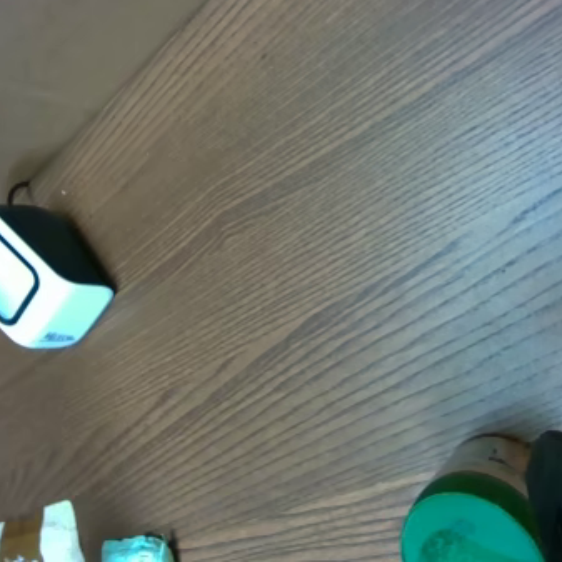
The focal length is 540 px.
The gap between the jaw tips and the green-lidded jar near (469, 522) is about 0.19m.
